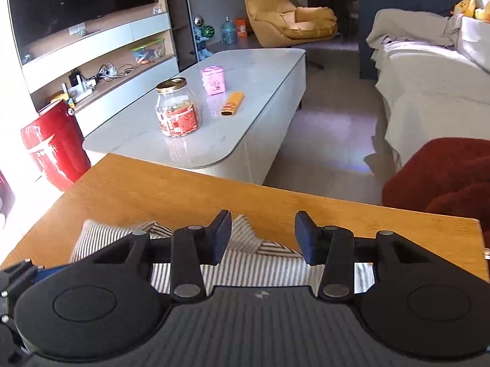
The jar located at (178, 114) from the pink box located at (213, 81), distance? Approx. 28.4 cm.
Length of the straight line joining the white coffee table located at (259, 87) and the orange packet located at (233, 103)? Approx. 18.5 cm.
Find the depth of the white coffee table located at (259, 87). Approx. 91.3 cm.
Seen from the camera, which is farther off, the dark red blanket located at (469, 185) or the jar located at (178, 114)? The jar.
